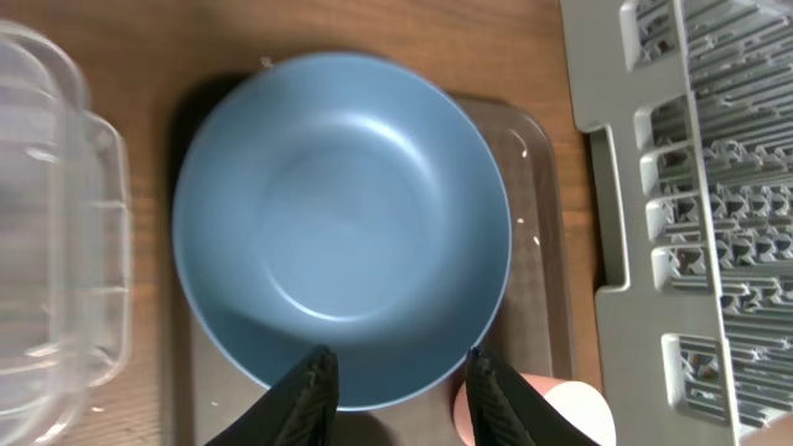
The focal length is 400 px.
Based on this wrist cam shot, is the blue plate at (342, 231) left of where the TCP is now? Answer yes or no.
Yes

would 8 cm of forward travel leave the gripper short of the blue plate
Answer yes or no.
Yes

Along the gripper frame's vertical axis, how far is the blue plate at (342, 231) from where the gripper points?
Down: 5.2 cm

